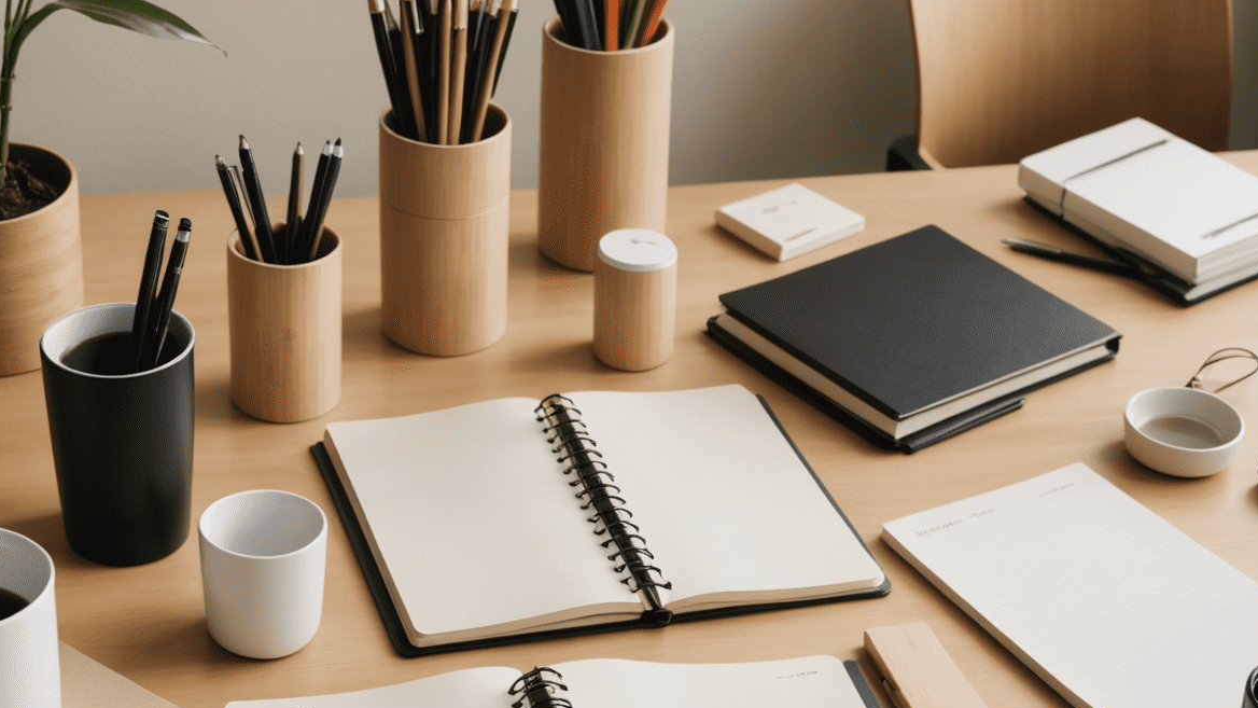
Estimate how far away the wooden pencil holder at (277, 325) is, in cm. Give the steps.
Edges: (324, 231), (324, 413)
Physical size across the line of sight ≈ 13.7 cm
Size in the image = 413 - 231 = 182 px
Focal length ≈ 1610 px
Depth = focal length * physical size / size in the image = 1610 * 13.7 / 182 = 121.2 cm
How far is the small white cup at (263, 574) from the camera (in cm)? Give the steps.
Edges: (263, 490), (263, 659)
Physical size across the line of sight ≈ 10.5 cm
Size in the image = 659 - 490 = 169 px
Depth = focal length * physical size / size in the image = 1610 * 10.5 / 169 = 100.0 cm
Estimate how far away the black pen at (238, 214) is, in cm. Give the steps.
Edges: (221, 156), (257, 261)
Physical size across the line of sight ≈ 8.0 cm
Size in the image = sqrt((257 - 221)^2 + (261 - 156)^2) = 111 px
Depth = focal length * physical size / size in the image = 1610 * 8.0 / 111 = 116.0 cm
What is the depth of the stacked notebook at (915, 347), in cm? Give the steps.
Edges: (710, 322), (1119, 337)
Physical size across the line of sight ≈ 33.3 cm
Size in the image = sqrt((1119 - 710)^2 + (337 - 322)^2) = 409 px
Depth = focal length * physical size / size in the image = 1610 * 33.3 / 409 = 131.1 cm
